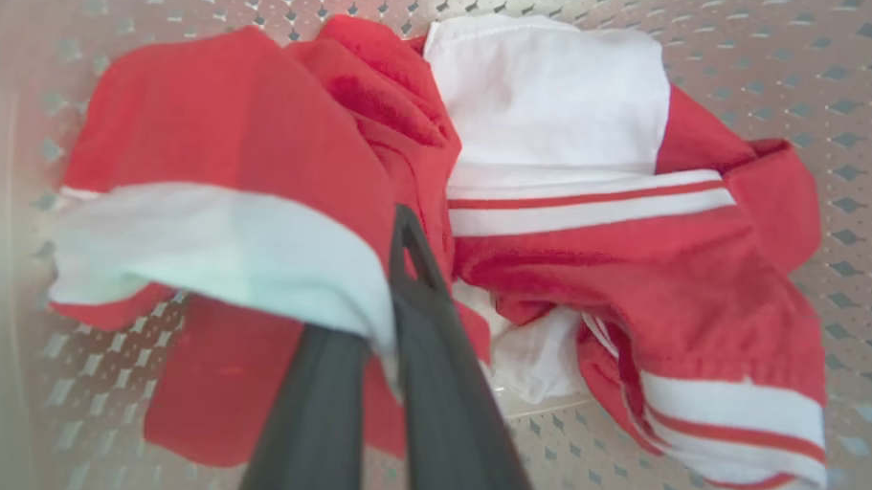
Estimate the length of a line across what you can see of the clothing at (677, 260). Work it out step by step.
Actual size ~ 16.9 cm
Opposite edges: (430, 34), (824, 394)
Apparent size = sqrt((824 - 430)**2 + (394 - 34)**2) = 534 px
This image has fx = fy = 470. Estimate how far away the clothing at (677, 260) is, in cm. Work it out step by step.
Depth = focal length * actual size / apparent size = 470 * 16.9 / 534 = 14.9 cm
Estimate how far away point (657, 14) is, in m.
0.180
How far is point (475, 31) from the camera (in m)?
0.190
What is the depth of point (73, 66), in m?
0.118
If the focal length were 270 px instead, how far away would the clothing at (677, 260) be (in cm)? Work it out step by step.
Depth = focal length * actual size / apparent size = 270 * 16.9 / 534 = 8.5 cm
